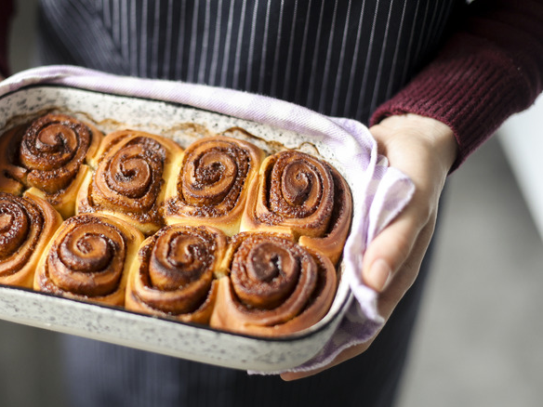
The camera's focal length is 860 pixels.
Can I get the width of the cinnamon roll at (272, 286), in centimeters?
That'd be about 8.1 centimeters.
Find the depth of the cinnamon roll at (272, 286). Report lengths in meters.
It's 0.571 meters away.
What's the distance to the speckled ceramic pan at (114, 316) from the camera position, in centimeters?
About 54.3 centimeters.
